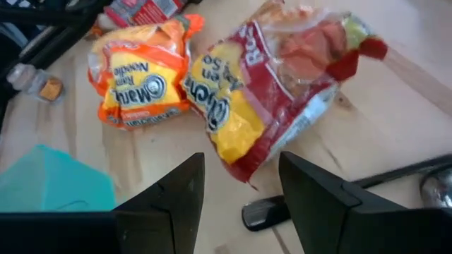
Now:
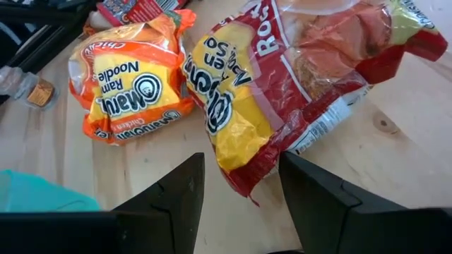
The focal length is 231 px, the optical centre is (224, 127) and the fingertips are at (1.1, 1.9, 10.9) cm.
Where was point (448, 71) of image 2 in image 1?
[397, 66]
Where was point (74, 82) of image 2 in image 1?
[92, 72]
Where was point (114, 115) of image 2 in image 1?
[125, 105]
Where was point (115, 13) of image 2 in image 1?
[122, 15]
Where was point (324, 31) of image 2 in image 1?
[298, 43]
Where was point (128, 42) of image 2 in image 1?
[140, 44]
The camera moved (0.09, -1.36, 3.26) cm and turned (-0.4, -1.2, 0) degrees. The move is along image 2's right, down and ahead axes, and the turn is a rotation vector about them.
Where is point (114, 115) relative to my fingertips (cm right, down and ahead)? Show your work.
Same point in image 1: (125, 105)
Lens distortion: small
Corrected for the turn = (125, 105) rotated by (0.4, 1.2, 0) degrees = (131, 104)
Disparity in x = 131 - 114 = 17 px
Pixels from centre = 131 - 224 = -93 px
Depth = (focal length · move right - pixels from centre · move ahead) / disparity = (231 · 0.09 - (-93) · 3.26) / 17 = (20.79 - (-303.18)) / 17 = 323.97 / 17 = 19.1 cm
Right of the camera = (x - centre x) · depth / focal length = (114 - 224) · 19.1 / 231 = -9.1 cm
Down from the camera = (y - centre y) · depth / focal length = (115 - 127) · 19.1 / 231 = -1.0 cm
From the fingertips = (right, down, depth) - fingertips = (-9.1, -1.0, 19.1) - (1.1, 1.9, 10.9) = (-10.2, -2.9, 8.2) cm
Between the fingers? no
